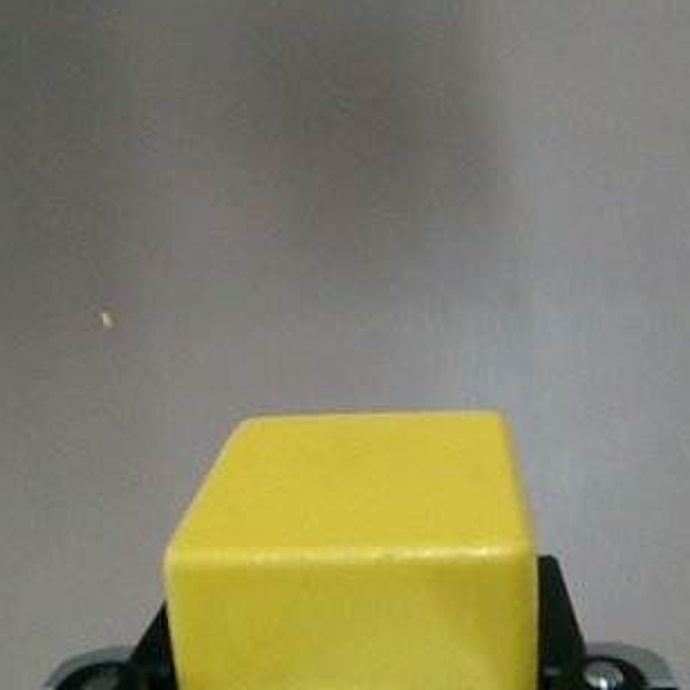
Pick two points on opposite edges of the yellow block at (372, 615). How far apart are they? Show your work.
Real span ~ 4.9 cm
Edges: (171, 620), (534, 611)
Span in pixels = sqrt((534 - 171)**2 + (620 - 611)**2) = 363 px
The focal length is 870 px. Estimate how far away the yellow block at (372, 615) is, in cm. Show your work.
Depth = focal length * real span / span in pixels = 870 * 4.9 / 363 = 11.7 cm
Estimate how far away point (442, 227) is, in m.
0.414
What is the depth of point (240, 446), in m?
0.148
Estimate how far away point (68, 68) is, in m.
0.413
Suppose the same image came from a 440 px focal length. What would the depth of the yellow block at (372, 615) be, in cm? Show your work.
Depth = focal length * real span / span in pixels = 440 * 4.9 / 363 = 5.9 cm
